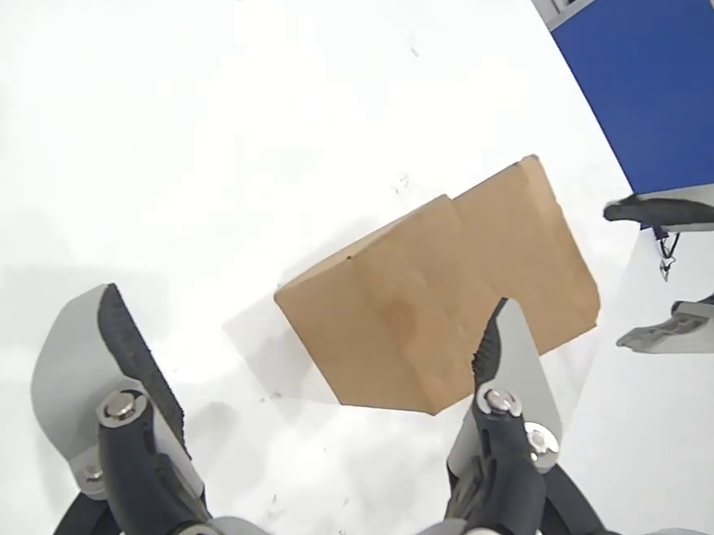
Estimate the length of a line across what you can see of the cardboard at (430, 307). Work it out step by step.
Real size ≈ 14.3 cm
Edge pixels: (319, 369), (569, 232)
Size in pixels = sqrt((569 - 319)^2 + (369 - 232)^2) = 285 px
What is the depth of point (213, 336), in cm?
20.8
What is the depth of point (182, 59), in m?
0.224
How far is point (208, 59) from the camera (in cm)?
23.3
